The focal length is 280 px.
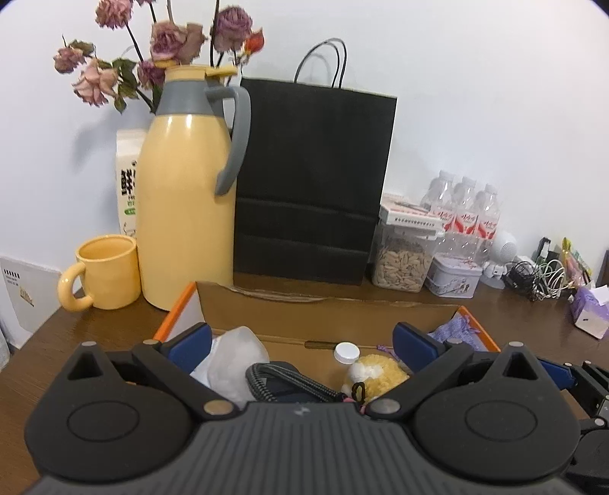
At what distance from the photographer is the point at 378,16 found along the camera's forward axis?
40.8 cm

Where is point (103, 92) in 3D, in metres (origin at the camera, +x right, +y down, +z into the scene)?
(-0.284, -0.230, 0.280)

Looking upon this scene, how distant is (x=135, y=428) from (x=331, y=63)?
1.910 ft

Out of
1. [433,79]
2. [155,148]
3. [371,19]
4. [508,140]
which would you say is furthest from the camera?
[508,140]

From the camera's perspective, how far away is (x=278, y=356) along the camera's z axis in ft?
0.997

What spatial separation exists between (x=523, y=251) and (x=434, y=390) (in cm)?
79.0

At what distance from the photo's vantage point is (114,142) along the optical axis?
1.633ft

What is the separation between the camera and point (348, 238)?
18.40 inches

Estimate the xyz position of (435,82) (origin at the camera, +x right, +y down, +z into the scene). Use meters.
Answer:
(0.274, -0.355, 0.463)

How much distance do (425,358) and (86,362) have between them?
128 mm

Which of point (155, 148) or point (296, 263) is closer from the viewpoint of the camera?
point (155, 148)

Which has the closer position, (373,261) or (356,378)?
(356,378)

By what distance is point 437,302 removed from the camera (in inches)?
18.49

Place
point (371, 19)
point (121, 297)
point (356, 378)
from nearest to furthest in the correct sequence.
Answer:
1. point (356, 378)
2. point (121, 297)
3. point (371, 19)

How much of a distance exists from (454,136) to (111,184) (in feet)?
2.528

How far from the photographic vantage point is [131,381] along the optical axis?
81 millimetres

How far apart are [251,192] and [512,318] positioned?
543 millimetres

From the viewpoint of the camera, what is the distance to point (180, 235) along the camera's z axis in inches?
12.32

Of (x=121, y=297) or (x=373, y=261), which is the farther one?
(x=373, y=261)

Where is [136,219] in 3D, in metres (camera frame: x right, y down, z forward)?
(-0.217, -0.045, 0.323)

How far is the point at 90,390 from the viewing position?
2.08 inches

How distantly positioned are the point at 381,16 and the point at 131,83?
48.7 centimetres

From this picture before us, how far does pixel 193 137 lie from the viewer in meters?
0.284
